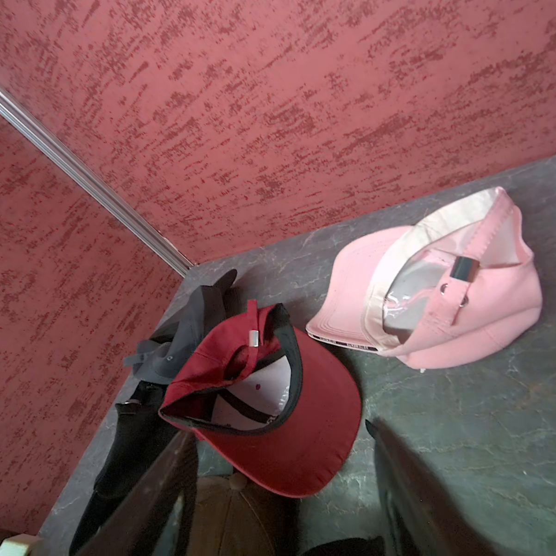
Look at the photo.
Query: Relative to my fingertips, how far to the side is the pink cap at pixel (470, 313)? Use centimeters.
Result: 15.8 centimeters right, roughly.
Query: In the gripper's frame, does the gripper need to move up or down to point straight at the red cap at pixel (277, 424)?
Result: Move the gripper down.
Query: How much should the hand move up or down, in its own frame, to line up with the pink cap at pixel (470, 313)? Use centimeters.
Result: It's 6.0 centimeters down in the gripper's frame.
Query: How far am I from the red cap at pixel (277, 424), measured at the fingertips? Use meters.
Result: Estimated at 0.291 meters.
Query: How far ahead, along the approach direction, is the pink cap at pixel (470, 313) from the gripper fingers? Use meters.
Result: I'd say 0.161 meters.
